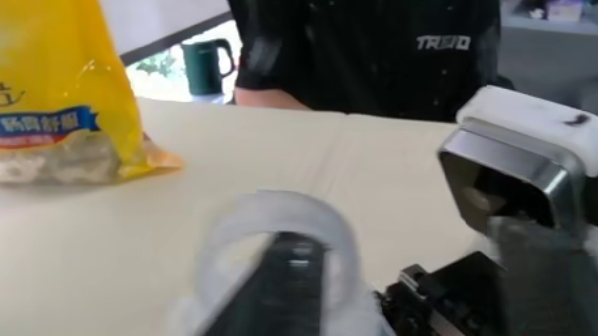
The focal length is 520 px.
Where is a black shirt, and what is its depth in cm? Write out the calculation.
Pixel: (342, 37)
Endpoints: (255, 1), (499, 25)
Span in pixels = √((499 - 255)² + (25 - 1)²) = 245 px
Actual span ≈ 43.6 cm
Distance = focal length × actual span / span in pixels = 520 × 43.6 / 245 = 92.5 cm
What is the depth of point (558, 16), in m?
1.409
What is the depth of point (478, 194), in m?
0.157
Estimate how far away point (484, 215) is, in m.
0.161
